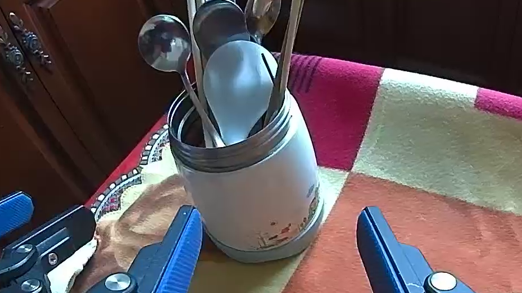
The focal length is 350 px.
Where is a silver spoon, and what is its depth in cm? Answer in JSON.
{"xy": [219, 23], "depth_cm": 22.4}
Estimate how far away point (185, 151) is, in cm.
20.4
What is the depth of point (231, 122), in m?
0.236
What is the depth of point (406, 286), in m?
0.075
